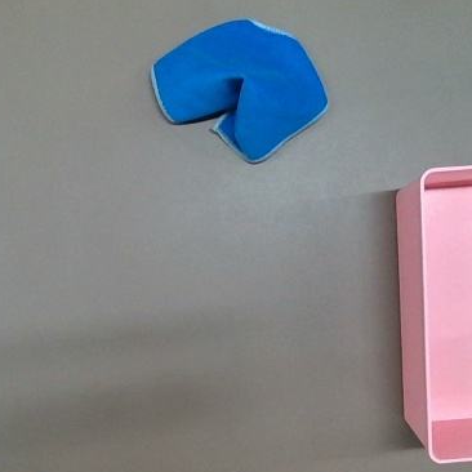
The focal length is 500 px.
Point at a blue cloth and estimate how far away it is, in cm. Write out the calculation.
Pixel: (244, 70)
Endpoints: (201, 32), (277, 147)
Apparent size = √((277 - 201)² + (147 - 32)²) = 138 px
Physical size ≈ 15.8 cm
Depth = focal length · physical size / apparent size = 500 · 15.8 / 138 = 57.2 cm
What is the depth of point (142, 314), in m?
0.636
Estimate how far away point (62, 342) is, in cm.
64.1
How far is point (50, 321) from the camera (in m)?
0.638
